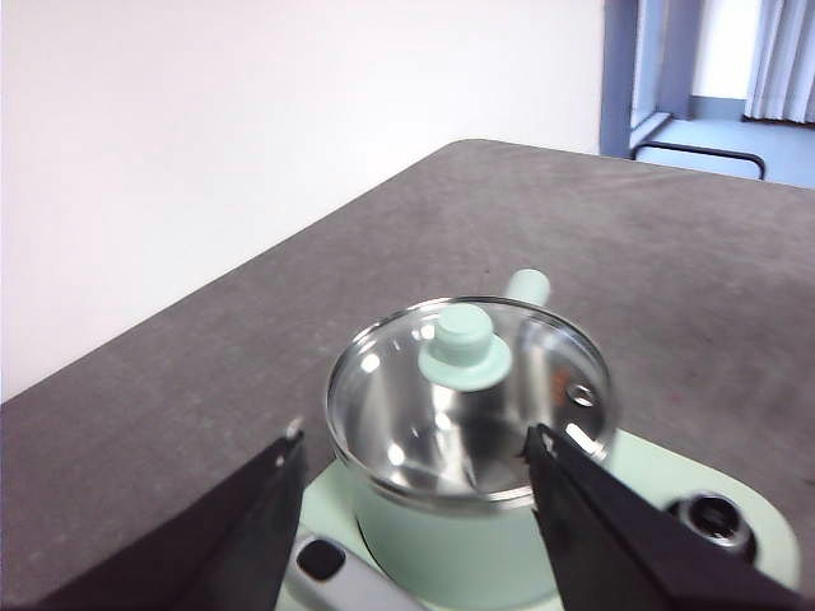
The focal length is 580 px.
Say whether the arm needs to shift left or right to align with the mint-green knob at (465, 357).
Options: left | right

right

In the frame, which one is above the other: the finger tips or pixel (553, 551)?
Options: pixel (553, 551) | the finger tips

the finger tips

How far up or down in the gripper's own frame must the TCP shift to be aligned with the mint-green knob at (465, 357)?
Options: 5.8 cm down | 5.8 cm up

5.8 cm down

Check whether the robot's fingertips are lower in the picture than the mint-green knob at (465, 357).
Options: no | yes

yes

